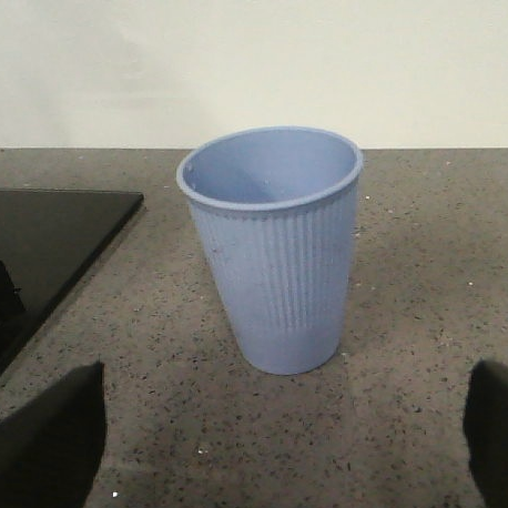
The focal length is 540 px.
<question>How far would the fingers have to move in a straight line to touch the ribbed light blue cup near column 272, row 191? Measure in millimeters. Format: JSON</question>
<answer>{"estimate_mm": 169}</answer>
